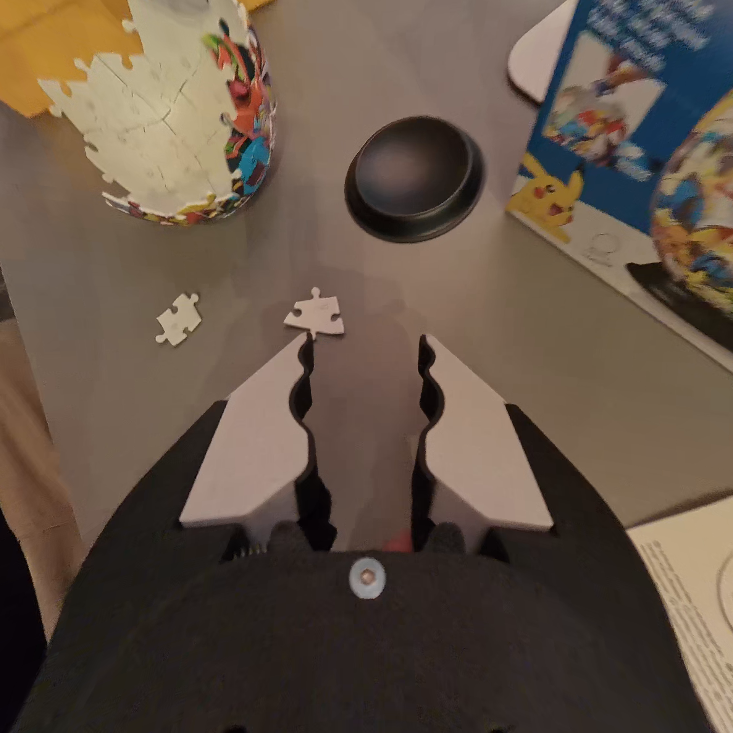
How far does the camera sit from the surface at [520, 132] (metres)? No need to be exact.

Approximately 0.20 m.

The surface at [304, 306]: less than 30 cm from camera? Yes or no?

Yes

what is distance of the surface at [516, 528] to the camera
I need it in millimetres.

Looks like 61 mm.

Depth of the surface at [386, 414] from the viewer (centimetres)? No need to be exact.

The surface at [386, 414] sits about 18 cm away.

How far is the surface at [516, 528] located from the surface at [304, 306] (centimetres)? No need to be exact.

Best guess: 17 cm.

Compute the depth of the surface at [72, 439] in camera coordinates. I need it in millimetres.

217 mm, roughly.

